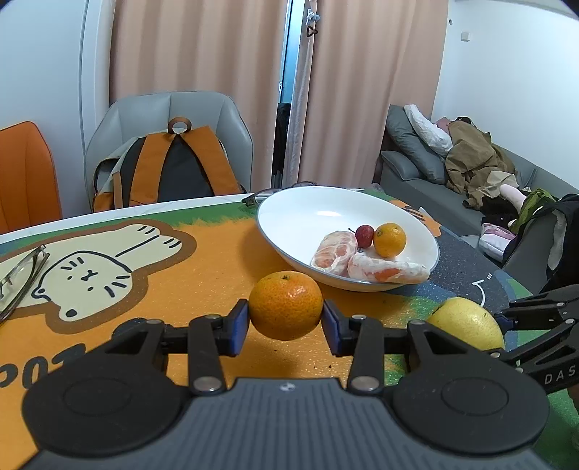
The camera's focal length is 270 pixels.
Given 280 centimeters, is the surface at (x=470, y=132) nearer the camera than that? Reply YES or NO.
YES
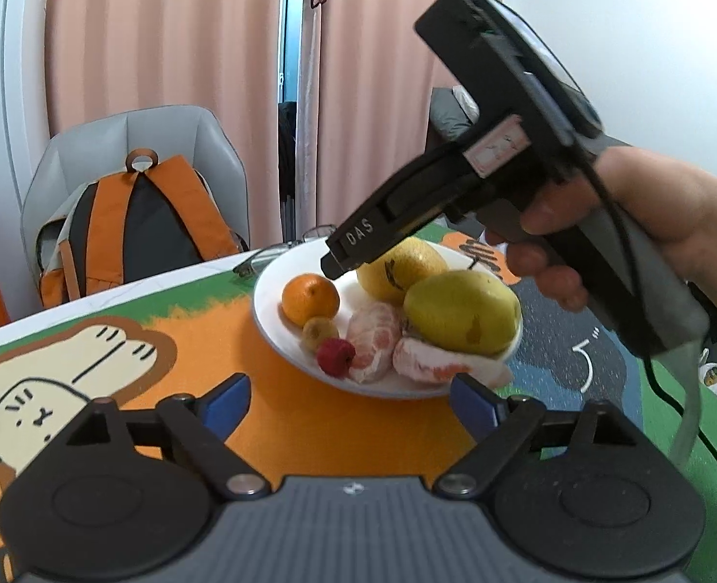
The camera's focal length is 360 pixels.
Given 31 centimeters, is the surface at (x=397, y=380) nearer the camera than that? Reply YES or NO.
YES
